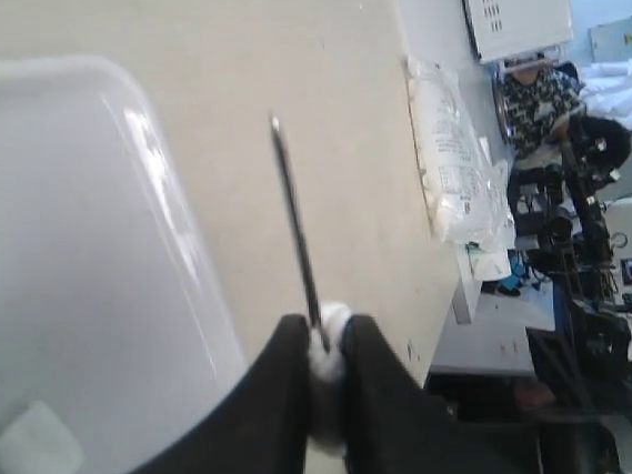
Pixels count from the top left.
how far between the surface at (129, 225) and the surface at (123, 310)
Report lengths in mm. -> roughly 39mm
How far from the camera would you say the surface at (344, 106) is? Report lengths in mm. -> roughly 550mm
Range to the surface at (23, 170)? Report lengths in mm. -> roughly 216mm
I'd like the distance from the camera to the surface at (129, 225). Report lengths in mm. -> roughly 260mm
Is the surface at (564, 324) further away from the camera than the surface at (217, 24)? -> yes
